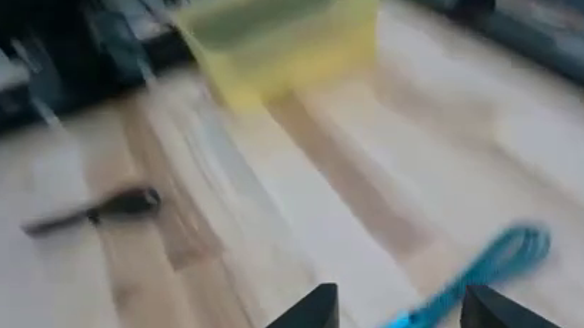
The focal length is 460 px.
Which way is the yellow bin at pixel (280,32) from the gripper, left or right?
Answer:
Left
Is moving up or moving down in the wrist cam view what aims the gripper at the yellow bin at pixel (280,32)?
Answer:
Up
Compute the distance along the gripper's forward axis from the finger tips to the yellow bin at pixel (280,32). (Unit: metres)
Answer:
0.368 meters
